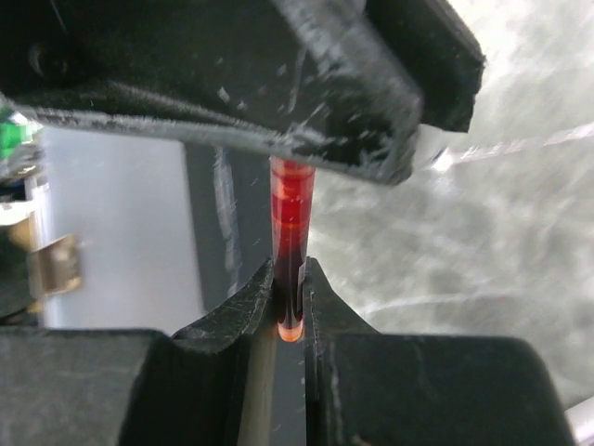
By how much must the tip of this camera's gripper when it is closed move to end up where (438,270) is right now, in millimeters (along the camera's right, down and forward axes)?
(85, 11, 67)

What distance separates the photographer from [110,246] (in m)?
0.459

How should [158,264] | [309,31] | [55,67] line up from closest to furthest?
[309,31] → [55,67] → [158,264]

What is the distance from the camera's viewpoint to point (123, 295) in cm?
44.3

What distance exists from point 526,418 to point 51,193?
69.1 cm

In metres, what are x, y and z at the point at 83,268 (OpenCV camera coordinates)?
(-0.313, 0.068, 0.513)

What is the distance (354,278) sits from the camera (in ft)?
0.824

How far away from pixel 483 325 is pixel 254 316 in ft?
0.540

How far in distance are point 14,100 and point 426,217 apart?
7.82 inches

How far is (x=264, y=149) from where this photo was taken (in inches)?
2.53

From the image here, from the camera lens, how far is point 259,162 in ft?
0.970

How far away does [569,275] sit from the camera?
0.177 m

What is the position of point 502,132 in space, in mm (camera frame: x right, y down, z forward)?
(105, -47, 192)

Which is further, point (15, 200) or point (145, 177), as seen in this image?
point (15, 200)

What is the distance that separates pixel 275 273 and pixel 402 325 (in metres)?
0.147

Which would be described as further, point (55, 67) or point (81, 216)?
point (81, 216)

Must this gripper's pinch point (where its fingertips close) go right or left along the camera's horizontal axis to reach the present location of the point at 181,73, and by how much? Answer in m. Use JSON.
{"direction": "left", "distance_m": 0.017}

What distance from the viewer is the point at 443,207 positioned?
0.213 meters

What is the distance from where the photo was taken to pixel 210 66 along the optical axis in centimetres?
6.1

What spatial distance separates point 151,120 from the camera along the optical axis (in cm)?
6.9

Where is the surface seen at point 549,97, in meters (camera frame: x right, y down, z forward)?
(0.122, -0.061, 0.179)

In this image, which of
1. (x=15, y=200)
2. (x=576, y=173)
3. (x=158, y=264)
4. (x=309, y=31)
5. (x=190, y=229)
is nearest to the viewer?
(x=309, y=31)

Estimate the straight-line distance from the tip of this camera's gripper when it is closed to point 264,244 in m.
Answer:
0.151

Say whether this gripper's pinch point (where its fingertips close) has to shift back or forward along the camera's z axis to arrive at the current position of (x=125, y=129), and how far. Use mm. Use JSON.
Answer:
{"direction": "back", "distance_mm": 77}

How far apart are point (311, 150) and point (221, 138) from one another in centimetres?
1.8

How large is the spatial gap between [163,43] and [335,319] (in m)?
0.066
